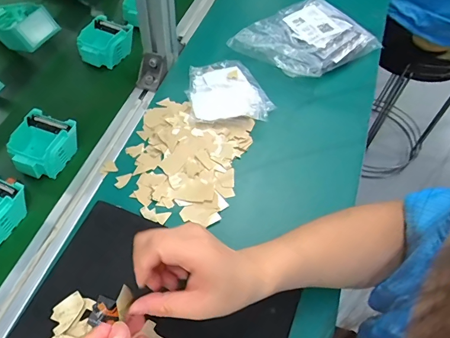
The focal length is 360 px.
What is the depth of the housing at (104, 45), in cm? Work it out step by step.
Endpoints: (76, 42), (132, 42)
True size ≈ 9.4 cm
Size in pixels = 132 - 76 = 56 px
Depth = focal length × true size / size in pixels = 360 × 9.4 / 56 = 60.4 cm
